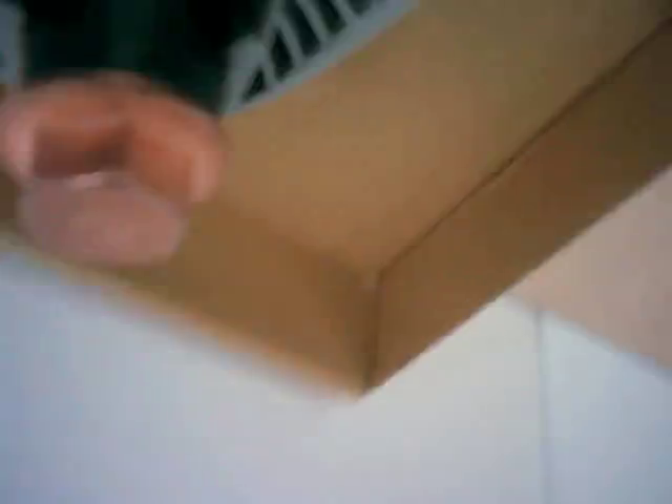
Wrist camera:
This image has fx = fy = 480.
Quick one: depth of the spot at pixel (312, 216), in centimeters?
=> 25.1 centimeters or so.
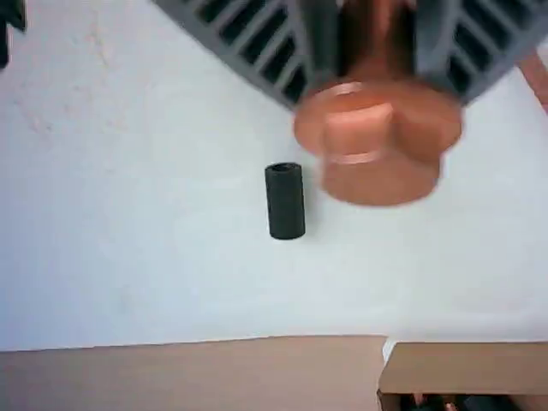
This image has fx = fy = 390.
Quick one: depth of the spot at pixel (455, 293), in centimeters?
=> 40.9 centimeters or so.
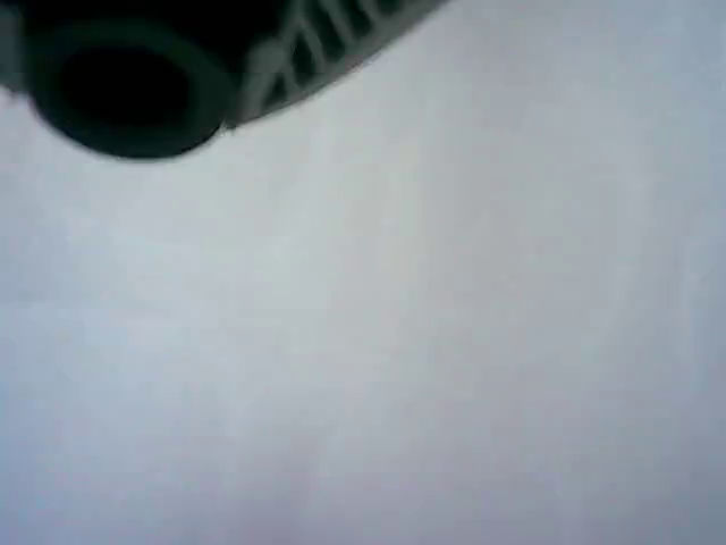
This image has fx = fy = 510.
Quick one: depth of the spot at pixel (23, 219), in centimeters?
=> 24.1 centimeters or so.
